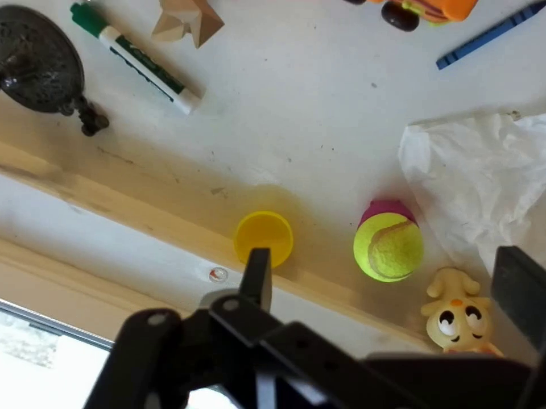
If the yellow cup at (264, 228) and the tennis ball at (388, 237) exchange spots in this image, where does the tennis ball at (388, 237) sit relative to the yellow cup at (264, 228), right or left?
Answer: left
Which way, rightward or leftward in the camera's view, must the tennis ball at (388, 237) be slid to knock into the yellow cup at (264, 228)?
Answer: leftward
